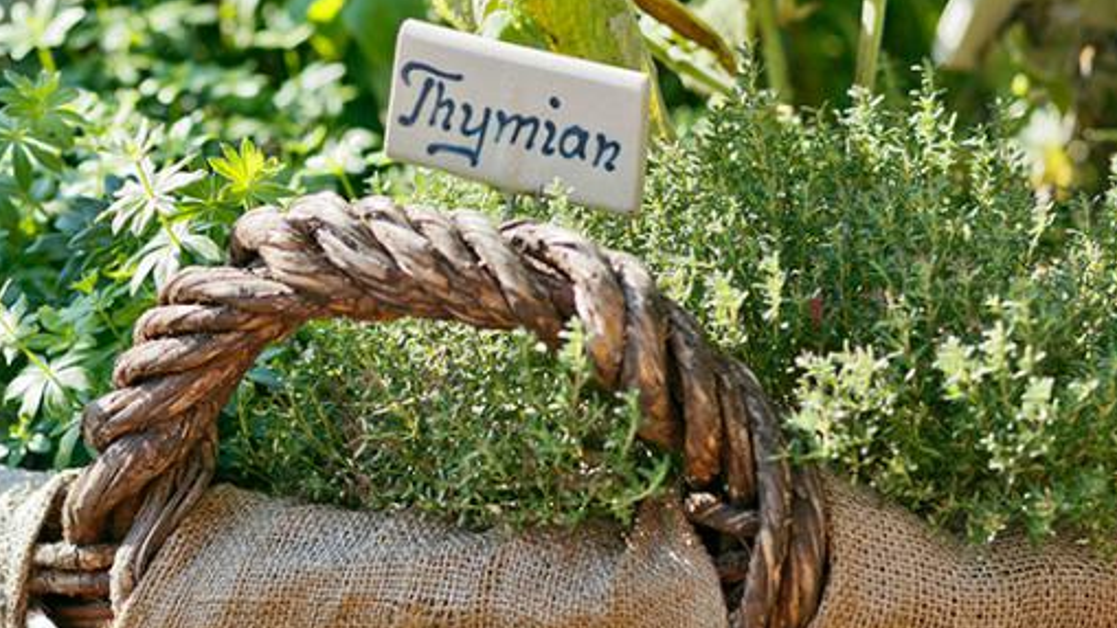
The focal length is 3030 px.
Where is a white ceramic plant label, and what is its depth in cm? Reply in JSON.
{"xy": [518, 117], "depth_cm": 91.0}
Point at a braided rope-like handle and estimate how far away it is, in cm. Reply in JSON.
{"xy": [472, 295], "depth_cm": 84.1}
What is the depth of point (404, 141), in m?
0.919
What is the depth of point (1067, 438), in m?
0.858
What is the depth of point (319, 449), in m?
0.925
